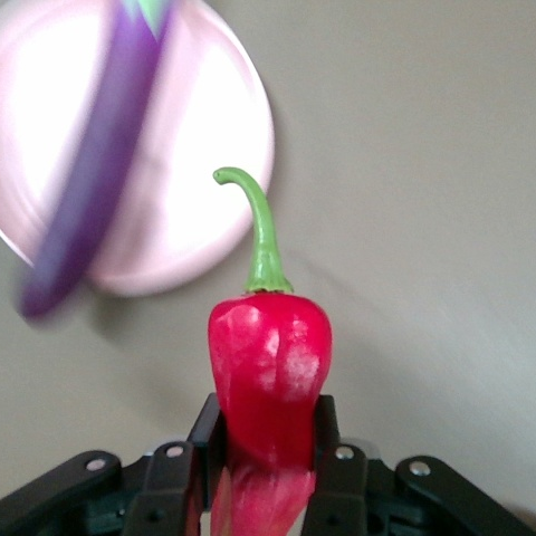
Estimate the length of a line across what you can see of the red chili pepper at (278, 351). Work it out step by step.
Real span ≈ 4.0 cm
Endpoints: (209, 351), (332, 351)
Span in pixels = 332 - 209 = 123 px
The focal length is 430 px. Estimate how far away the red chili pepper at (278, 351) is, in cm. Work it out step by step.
Distance = focal length × real span / span in pixels = 430 × 4.0 / 123 = 14.0 cm
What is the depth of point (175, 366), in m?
0.304
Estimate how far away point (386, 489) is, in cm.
10.9
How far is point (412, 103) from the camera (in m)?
0.303
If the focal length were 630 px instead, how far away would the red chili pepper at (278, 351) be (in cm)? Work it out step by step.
Distance = focal length × real span / span in pixels = 630 × 4.0 / 123 = 20.5 cm
